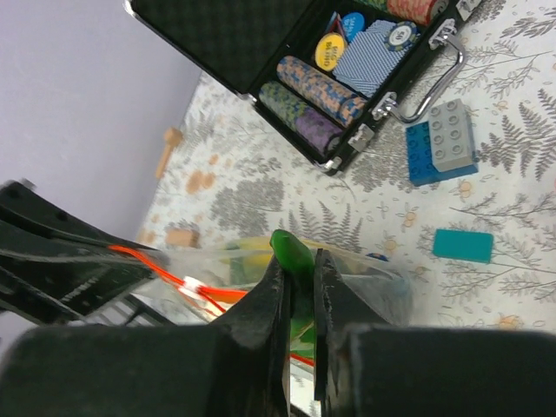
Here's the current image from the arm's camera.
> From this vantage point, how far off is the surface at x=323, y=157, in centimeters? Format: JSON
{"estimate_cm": 44.3}
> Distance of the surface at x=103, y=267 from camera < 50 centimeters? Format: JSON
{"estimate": true}
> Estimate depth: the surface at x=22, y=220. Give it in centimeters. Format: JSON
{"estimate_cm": 26.5}
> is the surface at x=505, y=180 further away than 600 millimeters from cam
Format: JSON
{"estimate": false}
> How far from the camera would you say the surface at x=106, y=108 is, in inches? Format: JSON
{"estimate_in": 29.7}
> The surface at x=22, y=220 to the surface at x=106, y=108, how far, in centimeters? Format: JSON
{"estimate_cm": 55.4}
